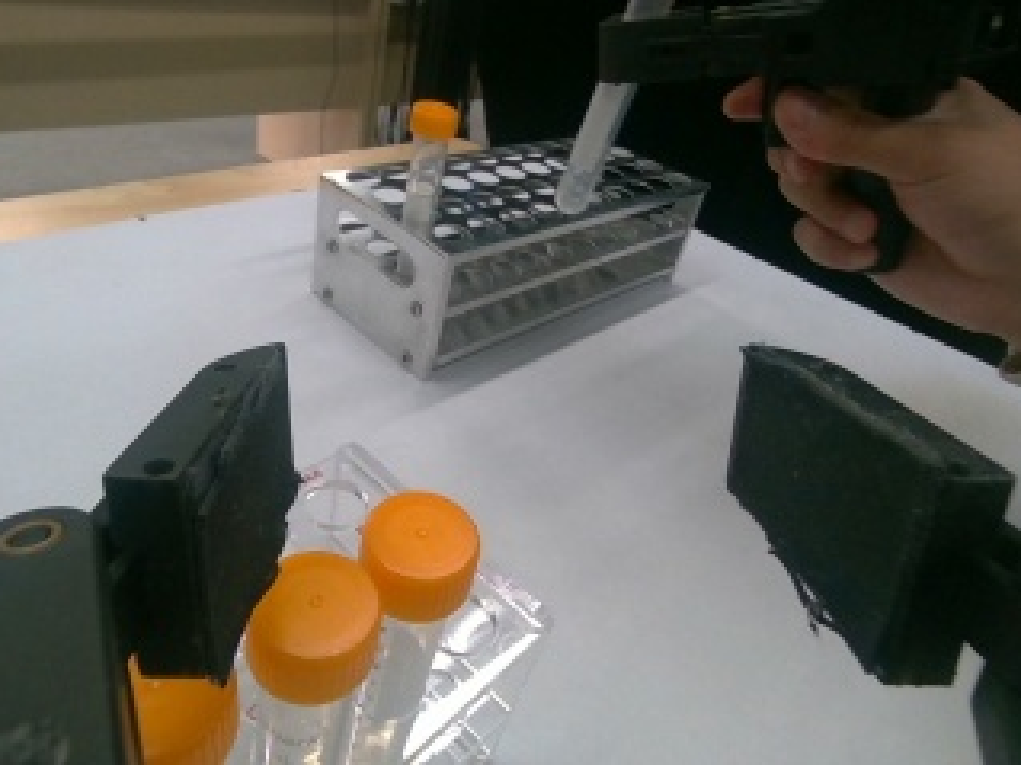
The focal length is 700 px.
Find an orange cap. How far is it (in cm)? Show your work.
Location: (420, 532)
Endpoints: (397, 498), (449, 611)
Apparent size = √((449 − 397)² + (611 − 498)²) = 124 px
True size ≈ 2.1 cm
Distance from the camera = focal length × true size / apparent size = 700 × 2.1 / 124 = 11.9 cm
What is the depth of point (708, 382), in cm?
40.2
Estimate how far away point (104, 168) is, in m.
2.112
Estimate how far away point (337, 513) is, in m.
0.190
